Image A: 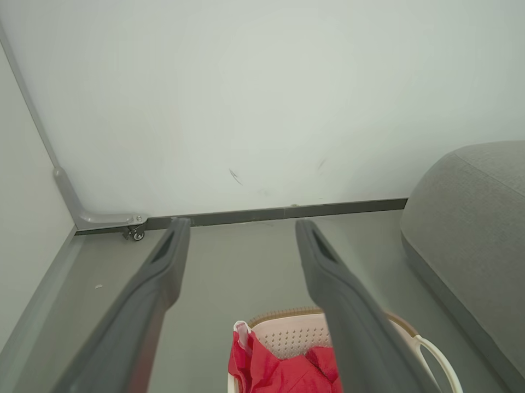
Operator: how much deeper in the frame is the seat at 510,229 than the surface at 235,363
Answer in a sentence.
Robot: The difference in camera distance, the seat at 510,229 minus the surface at 235,363, is 108 mm.
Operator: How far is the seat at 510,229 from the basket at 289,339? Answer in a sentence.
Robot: The straight-line distance between the seat at 510,229 and the basket at 289,339 is 416 mm.
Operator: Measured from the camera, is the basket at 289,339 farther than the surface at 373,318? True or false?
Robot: True.
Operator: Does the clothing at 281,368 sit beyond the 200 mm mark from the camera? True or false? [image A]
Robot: True.
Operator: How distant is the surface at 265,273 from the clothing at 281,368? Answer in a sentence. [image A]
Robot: The clothing at 281,368 and the surface at 265,273 are 300 mm apart.
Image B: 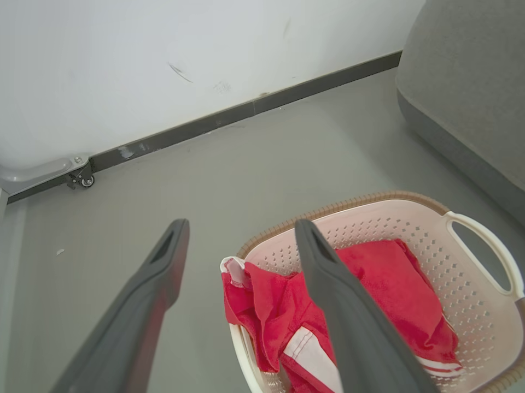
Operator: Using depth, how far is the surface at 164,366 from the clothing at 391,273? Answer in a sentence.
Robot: The 3D distance between the surface at 164,366 and the clothing at 391,273 comes to 374 mm.
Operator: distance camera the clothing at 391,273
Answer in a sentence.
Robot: Measured from the camera, the clothing at 391,273 is 340 mm away.
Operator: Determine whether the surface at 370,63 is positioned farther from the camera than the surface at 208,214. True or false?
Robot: True.
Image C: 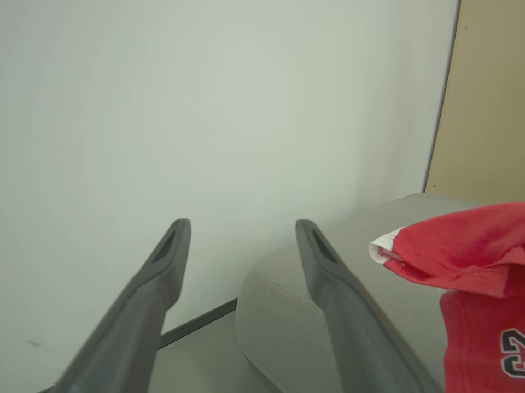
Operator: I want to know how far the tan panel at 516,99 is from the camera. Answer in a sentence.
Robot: The z-distance from the camera to the tan panel at 516,99 is 1253 mm.
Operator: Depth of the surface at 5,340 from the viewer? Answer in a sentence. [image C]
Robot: The range from the camera to the surface at 5,340 is 511 mm.
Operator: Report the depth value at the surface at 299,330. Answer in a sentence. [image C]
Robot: The surface at 299,330 lies at roughly 501 mm from the camera.
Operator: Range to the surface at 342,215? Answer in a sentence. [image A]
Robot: The estimated depth of the surface at 342,215 from the camera is 948 mm.
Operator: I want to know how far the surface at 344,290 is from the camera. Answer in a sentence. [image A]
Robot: Relative to the camera, the surface at 344,290 sits at a depth of 71 mm.
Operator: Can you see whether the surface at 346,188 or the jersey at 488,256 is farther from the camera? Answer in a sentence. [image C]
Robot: Comparing the surface at 346,188 with the jersey at 488,256, the object at greater depth is the surface at 346,188.
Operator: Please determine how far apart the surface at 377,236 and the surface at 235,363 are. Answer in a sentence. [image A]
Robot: From the surface at 377,236 to the surface at 235,363 it is 677 mm.
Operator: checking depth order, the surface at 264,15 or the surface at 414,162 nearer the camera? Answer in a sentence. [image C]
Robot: Checking the surface at 264,15 against the surface at 414,162, the one with less depth is the surface at 264,15.
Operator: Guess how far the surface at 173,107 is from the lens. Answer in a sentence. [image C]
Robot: Looking through the camera, the surface at 173,107 is about 656 mm away.
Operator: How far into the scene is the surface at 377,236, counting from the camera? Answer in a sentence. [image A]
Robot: The surface at 377,236 sits 864 mm from the camera.
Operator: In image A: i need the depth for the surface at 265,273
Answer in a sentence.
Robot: The distance between the camera and the surface at 265,273 comes out to 722 mm.
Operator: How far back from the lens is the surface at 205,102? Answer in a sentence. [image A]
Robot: The depth at the surface at 205,102 is 694 mm.
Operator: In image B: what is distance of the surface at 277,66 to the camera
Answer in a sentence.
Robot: Relative to the camera, the surface at 277,66 sits at a depth of 694 mm.
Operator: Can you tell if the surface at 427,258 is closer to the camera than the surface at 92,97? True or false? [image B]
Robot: True.
